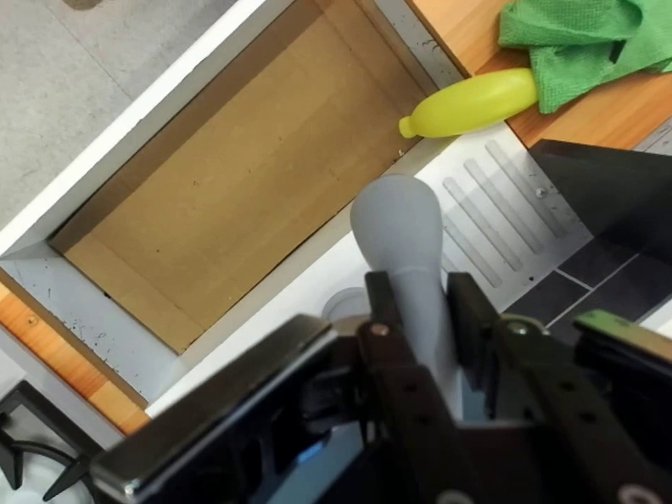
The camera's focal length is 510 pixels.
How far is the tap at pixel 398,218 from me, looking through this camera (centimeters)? I'd say 18.0 centimeters.
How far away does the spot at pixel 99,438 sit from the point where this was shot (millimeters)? I'd say 374 millimeters.
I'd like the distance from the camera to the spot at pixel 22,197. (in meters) It's about 0.908 meters away.
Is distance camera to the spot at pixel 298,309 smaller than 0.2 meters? No
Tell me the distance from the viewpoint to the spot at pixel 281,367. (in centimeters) 10.9 centimeters, roughly.
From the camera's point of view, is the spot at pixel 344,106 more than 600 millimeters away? No
